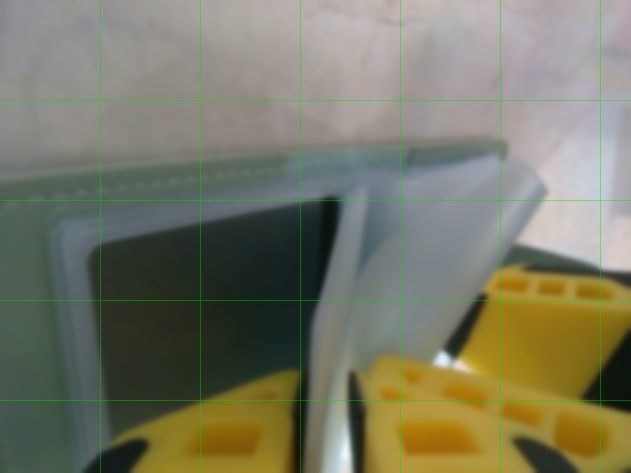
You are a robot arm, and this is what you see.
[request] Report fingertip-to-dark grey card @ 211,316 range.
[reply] 0.030 m
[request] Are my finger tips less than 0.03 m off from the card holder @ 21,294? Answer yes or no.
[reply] no
